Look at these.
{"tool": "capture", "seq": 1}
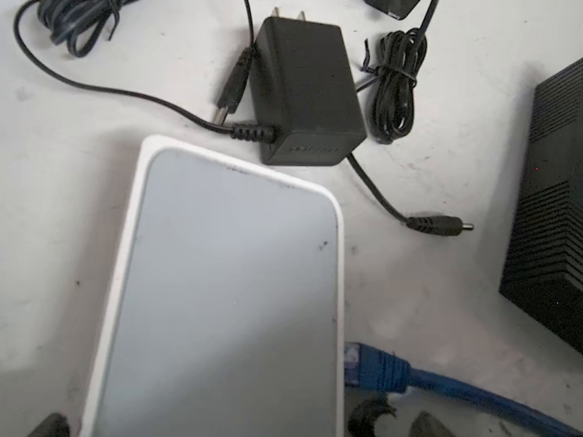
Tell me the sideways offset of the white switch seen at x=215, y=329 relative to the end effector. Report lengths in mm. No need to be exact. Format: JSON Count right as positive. {"right_mm": -6}
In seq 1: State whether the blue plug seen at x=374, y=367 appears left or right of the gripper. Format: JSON {"value": "right"}
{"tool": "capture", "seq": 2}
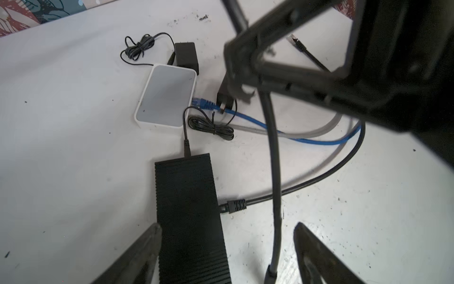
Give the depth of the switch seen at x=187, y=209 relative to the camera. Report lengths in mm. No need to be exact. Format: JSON {"value_mm": 172}
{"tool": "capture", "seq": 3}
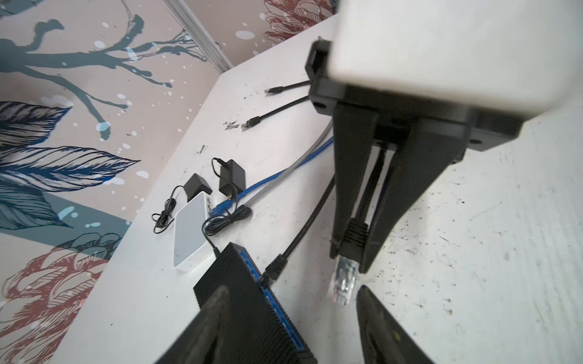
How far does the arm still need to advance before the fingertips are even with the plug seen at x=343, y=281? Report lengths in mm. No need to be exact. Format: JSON {"value_mm": 12}
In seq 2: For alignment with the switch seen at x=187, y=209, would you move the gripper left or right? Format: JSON {"value": "left"}
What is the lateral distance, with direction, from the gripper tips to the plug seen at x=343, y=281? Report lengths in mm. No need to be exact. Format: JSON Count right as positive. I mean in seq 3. {"right_mm": 29}
